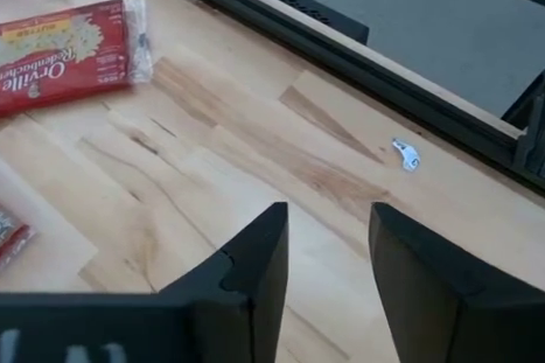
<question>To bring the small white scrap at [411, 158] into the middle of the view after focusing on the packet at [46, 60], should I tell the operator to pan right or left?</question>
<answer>Right</answer>
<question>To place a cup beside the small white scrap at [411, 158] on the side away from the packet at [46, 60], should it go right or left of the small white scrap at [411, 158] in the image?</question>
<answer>Right</answer>
